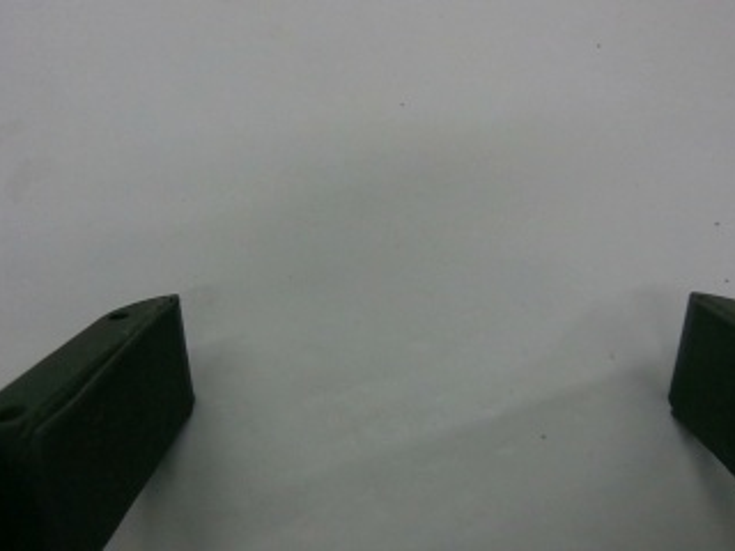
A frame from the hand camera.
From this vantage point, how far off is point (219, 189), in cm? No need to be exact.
15cm
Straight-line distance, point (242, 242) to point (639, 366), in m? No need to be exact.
0.11m
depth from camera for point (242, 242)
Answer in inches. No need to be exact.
5in
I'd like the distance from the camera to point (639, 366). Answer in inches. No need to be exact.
5in
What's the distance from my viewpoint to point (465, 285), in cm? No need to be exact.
13cm
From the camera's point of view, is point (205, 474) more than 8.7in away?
nope
